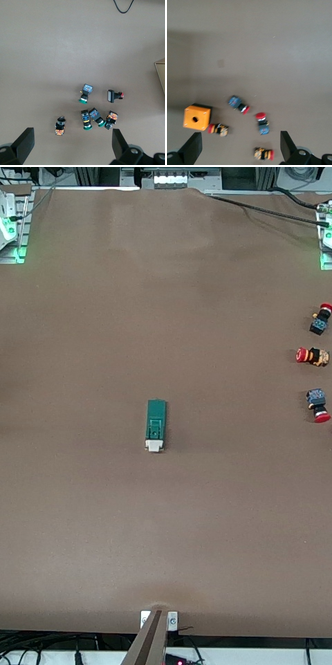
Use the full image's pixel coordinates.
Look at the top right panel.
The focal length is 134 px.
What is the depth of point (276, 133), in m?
0.529
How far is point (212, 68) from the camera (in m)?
0.502
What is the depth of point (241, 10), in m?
0.464
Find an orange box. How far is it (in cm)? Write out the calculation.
Location: (197, 117)
Edge pixels: (183, 115), (209, 119)
Apparent size = √((209 - 183)² + (119 - 115)²) = 26 px
Actual size ≈ 9.1 cm
Depth = focal length × actual size / apparent size = 134 × 9.1 / 26 = 46.9 cm
